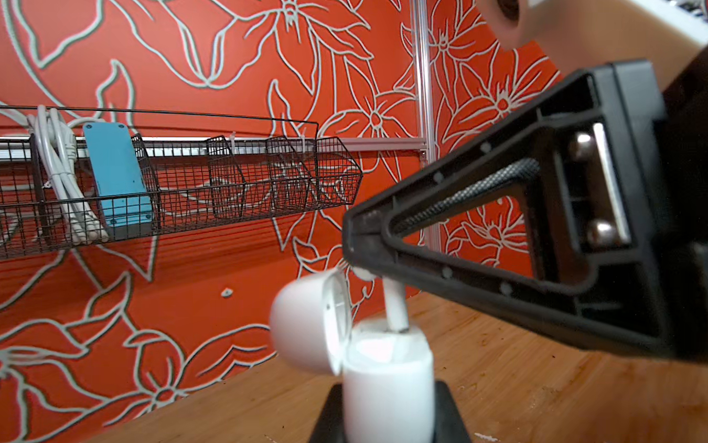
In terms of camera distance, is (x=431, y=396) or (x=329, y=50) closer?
(x=431, y=396)

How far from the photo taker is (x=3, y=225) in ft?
1.672

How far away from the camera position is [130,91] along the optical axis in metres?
0.582

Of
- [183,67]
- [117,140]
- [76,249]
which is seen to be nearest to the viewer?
[117,140]

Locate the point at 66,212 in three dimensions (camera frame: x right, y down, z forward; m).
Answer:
(-0.323, -0.012, 0.432)

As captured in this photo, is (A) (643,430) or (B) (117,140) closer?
(A) (643,430)

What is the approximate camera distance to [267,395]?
60.3 centimetres

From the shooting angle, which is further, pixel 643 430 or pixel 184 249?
pixel 184 249

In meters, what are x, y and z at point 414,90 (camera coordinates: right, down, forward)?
(0.176, -0.353, 0.981)

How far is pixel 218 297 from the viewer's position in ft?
2.269

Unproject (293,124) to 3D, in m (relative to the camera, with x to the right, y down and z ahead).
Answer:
(-0.123, -0.195, 0.753)

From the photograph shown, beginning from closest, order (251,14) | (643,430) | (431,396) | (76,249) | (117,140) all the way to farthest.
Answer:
(431,396) → (643,430) → (117,140) → (76,249) → (251,14)

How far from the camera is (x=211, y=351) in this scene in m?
0.687

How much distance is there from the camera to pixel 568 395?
497 mm

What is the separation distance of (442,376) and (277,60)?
64.0 cm

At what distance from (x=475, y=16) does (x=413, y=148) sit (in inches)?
13.69

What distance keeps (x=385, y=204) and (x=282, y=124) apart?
67.3 centimetres

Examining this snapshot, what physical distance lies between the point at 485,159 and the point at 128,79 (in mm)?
649

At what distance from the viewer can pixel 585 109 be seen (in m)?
0.091

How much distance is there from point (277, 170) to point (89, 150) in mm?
309

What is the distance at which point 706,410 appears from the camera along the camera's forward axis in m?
0.428

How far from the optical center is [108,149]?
0.498m

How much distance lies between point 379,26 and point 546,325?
94.5 centimetres
